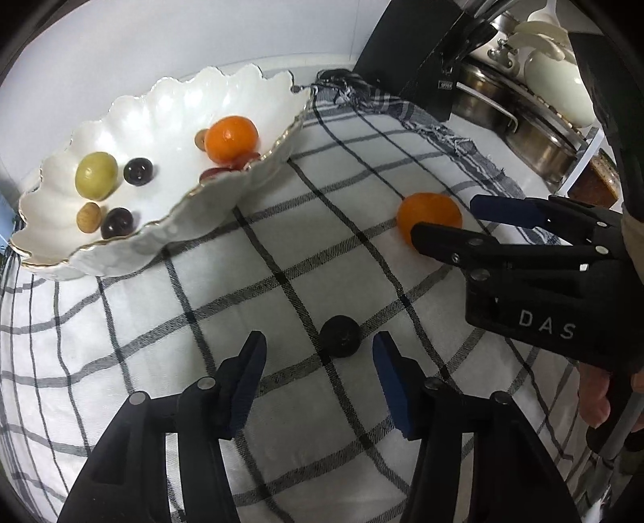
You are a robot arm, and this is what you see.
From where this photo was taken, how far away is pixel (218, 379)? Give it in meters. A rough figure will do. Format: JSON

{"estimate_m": 0.08}

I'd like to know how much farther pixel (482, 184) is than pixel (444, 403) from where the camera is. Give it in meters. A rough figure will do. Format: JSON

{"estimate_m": 0.16}

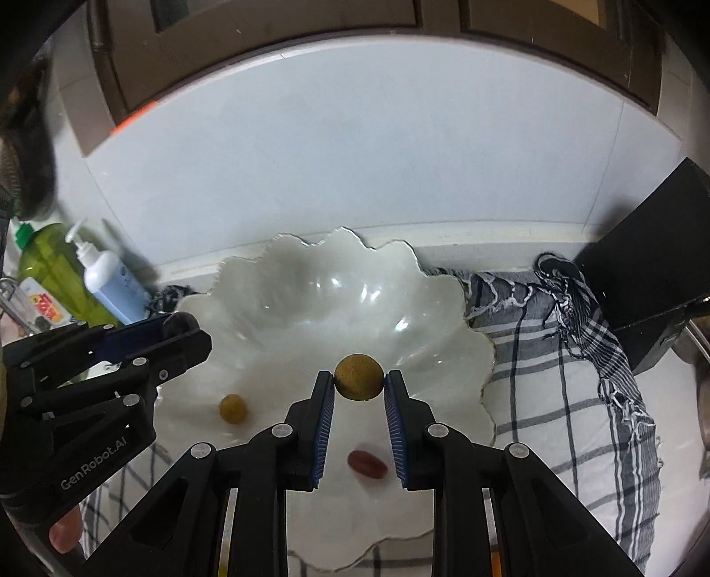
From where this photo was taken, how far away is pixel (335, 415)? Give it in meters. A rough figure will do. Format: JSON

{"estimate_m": 0.22}

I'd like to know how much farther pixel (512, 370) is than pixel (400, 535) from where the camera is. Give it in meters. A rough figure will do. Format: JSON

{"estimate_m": 0.11}

